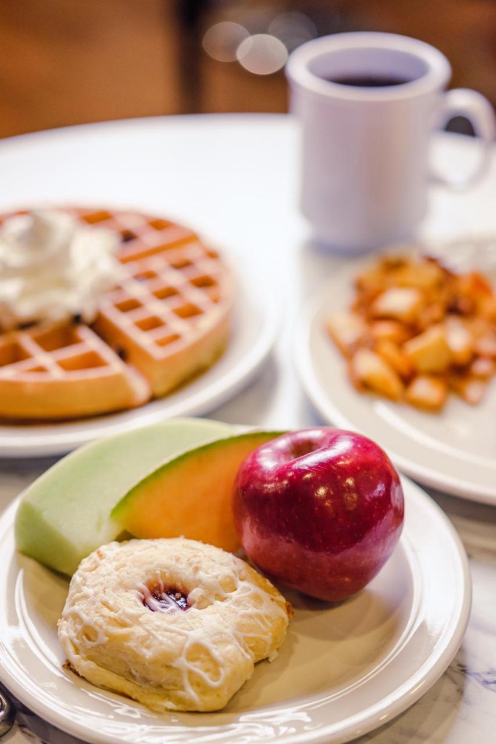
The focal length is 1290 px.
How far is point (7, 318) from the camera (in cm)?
74.2
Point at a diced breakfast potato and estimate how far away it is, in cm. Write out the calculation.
Position in the image: (374, 374)
Edge pixels: (352, 356), (400, 394)
Apparent span = sqrt((400 - 352)^2 + (394 - 356)^2) = 61 px
True span ≈ 3.4 cm
Depth = focal length * true span / apparent span = 1290 * 3.4 / 61 = 71.9 cm
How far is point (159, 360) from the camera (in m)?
0.703
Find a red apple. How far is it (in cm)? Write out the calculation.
Position in the image: (320, 510)
Edge pixels: (255, 449), (379, 568)
Apparent span = sqrt((379 - 255)^2 + (568 - 449)^2) = 172 px
True span ≈ 7.2 cm
Depth = focal length * true span / apparent span = 1290 * 7.2 / 172 = 54.0 cm
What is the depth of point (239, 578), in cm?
53.6
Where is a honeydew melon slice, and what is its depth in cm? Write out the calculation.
Position in the image: (97, 489)
Edge pixels: (18, 549), (207, 419)
Apparent span = sqrt((207 - 18)^2 + (549 - 419)^2) = 229 px
True span ≈ 10.2 cm
Depth = focal length * true span / apparent span = 1290 * 10.2 / 229 = 57.5 cm
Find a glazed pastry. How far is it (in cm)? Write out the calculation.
Position in the image: (170, 623)
Edge pixels: (63, 614), (284, 629)
Apparent span = sqrt((284 - 63)^2 + (629 - 614)^2) = 222 px
True span ≈ 8.9 cm
Depth = focal length * true span / apparent span = 1290 * 8.9 / 222 = 51.7 cm
